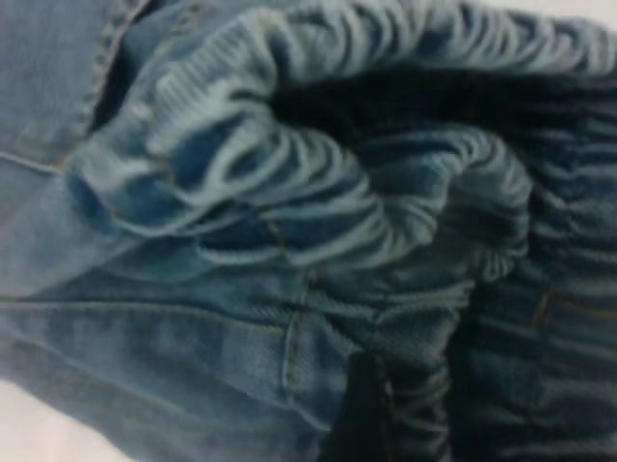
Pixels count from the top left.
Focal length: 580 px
<question>Hey, which is nearer the camera, pixel <362, 422> or pixel <37, 448>?</question>
<answer>pixel <362, 422></answer>
<question>Is the separation between pixel <353, 394> and the camera under 0.2 metres?</question>
<answer>yes</answer>
<question>From this vantage point, how far off is pixel <353, 444> in m? Number only.</question>
<answer>0.091</answer>
<question>Distance of pixel <374, 348> from the lens in m? Number only.</question>
<answer>0.123</answer>
<question>What's the camera's distance to pixel <366, 384> in m? Number only.</question>
<answer>0.109</answer>
<question>I'm wondering how far pixel <353, 394> is from pixel <362, 422>. Use m. Number only.</question>
<answer>0.010</answer>
<question>What depth does the camera see pixel <614, 398> at in m? Number only.</question>
<answer>0.126</answer>
<question>I want to know how far pixel <614, 398> is from pixel <37, 448>. Use m. Number only.</question>
<answer>0.222</answer>
